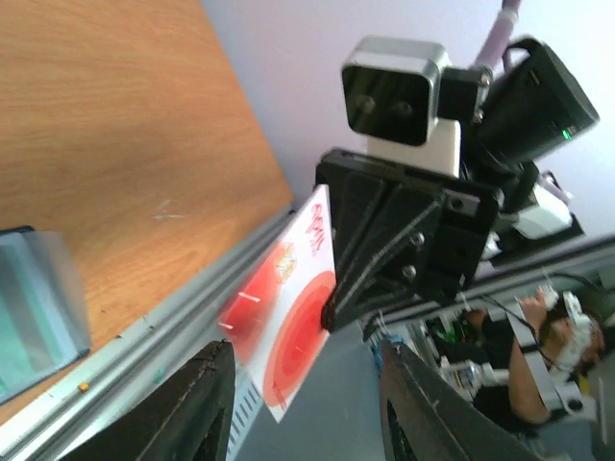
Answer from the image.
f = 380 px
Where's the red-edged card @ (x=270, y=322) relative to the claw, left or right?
Left
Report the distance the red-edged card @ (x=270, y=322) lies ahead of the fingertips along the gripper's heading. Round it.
2 cm
